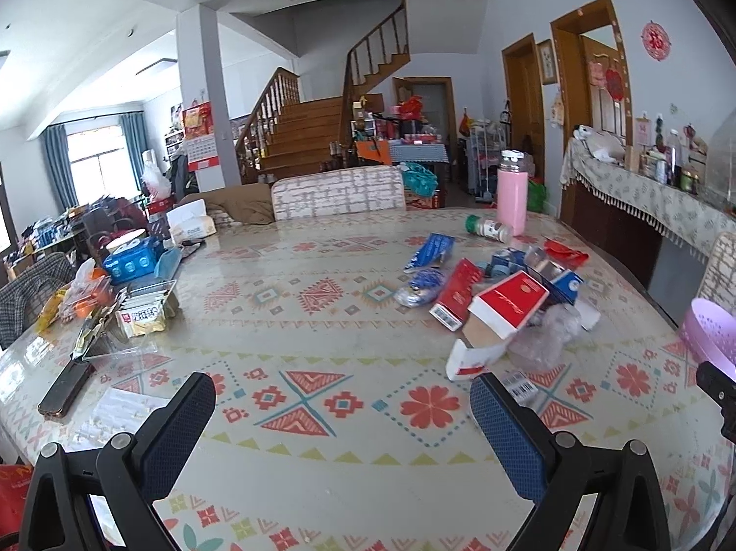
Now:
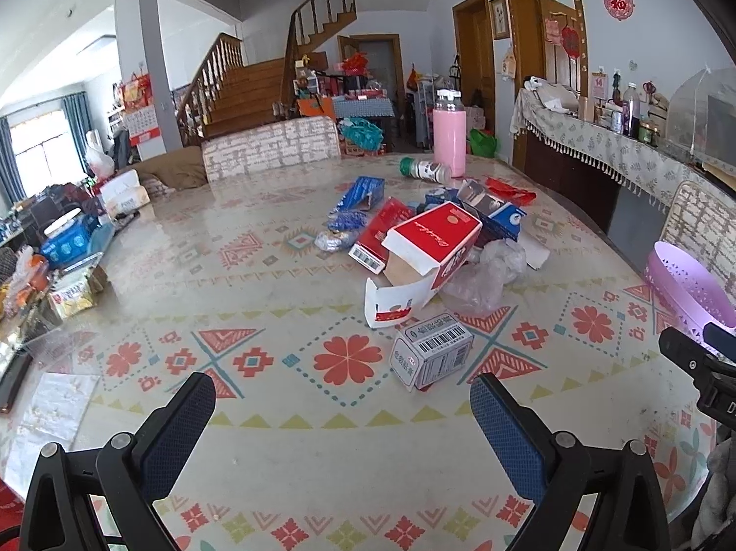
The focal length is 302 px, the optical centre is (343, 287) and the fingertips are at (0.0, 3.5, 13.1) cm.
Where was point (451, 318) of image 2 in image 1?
[521, 376]
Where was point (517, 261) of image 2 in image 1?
[573, 324]
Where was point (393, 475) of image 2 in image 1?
[468, 504]
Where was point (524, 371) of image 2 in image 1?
[574, 421]
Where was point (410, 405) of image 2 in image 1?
[483, 447]
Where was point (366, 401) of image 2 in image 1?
[447, 443]
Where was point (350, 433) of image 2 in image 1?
[433, 470]
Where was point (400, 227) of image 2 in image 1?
[483, 295]
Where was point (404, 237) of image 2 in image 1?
[488, 305]
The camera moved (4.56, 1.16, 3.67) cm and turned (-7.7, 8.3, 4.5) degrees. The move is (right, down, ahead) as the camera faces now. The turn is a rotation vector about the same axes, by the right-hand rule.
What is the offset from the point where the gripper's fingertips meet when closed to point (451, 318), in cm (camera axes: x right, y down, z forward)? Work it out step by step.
In image 1: (521, 376)
Lens distortion: too large to triangulate
Depth by eye ≈ 21.5 cm
Right of the camera ≈ 8.0 cm
Down from the camera ≈ 2.3 cm
Offset = (right, down, depth) − fingertips = (8.0, 2.3, 21.5) − (0.0, 3.5, 13.1) = (8.0, -1.2, 8.4) cm
Between the fingers? no
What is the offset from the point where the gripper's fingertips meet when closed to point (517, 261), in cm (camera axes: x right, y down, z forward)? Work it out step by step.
In image 1: (573, 324)
Lens distortion: too large to triangulate
Depth by eye ≈ 27.0 cm
Right of the camera ≈ 17.6 cm
Down from the camera ≈ -2.7 cm
Offset = (right, down, depth) − fingertips = (17.6, -2.7, 27.0) − (0.0, 3.5, 13.1) = (17.6, -6.2, 13.9) cm
Between the fingers? no
